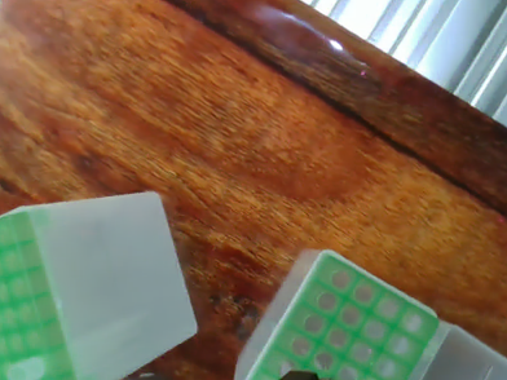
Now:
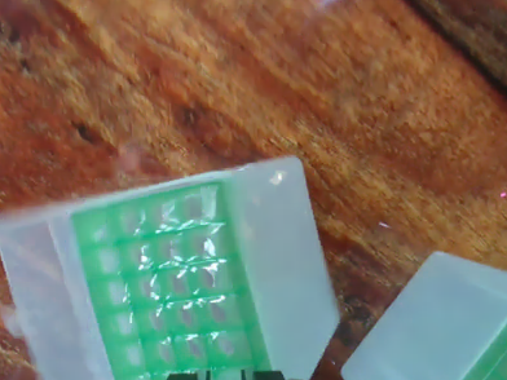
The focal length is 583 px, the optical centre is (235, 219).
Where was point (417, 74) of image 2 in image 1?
[267, 107]
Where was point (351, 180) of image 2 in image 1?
[224, 198]
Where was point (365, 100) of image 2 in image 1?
[227, 132]
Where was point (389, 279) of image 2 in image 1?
[271, 278]
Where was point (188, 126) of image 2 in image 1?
[85, 170]
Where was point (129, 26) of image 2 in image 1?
[32, 100]
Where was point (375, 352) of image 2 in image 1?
[255, 340]
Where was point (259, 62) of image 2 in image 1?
[136, 114]
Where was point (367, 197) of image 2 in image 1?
[241, 210]
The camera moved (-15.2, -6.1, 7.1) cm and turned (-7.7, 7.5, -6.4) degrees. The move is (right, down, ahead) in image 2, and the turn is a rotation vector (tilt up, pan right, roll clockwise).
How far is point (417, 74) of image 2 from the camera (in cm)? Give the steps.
Same point in image 1: (267, 107)
Lens distortion: small
With the camera's turn undone = (267, 107) rotated by (7.7, -7.5, 6.4) degrees = (208, 23)
Disparity in x = 208 − 417 = -209 px
Pixels from centre = 208 − 235 = -27 px
Depth = (focal length × move right − pixels from centre × move ahead) / disparity = (583 × (-15.2) − (-27) × 7.1) / (-209) = (-8861.6 − (-191.7)) / (-209) = -8669.9 / (-209) = 41.5 cm
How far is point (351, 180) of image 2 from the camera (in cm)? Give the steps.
Same point in image 1: (224, 198)
Lens distortion: small
With the camera's turn undone = (224, 198) rotated by (7.7, -7.5, 6.4) degrees = (153, 113)
Disparity in x = 153 − 351 = -198 px
Pixels from centre = 153 − 235 = -82 px
Depth = (focal length × move right − pixels from centre × move ahead) / disparity = (583 × (-15.2) − (-82) × 7.1) / (-198) = (-8861.6 − (-582.2)) / (-198) = -8279.4 / (-198) = 41.8 cm
